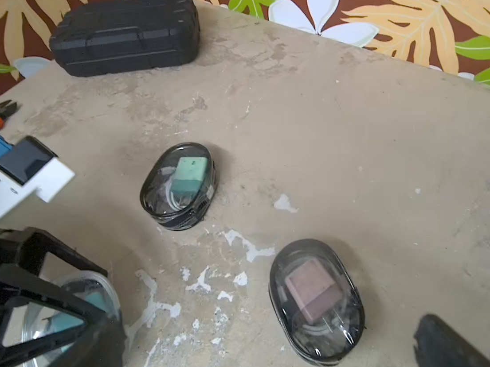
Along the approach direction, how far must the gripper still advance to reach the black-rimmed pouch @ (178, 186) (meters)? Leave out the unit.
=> 0.255
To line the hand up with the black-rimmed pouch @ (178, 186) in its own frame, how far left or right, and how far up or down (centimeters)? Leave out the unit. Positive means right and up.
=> -11.3, -10.0
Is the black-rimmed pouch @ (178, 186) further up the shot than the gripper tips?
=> yes
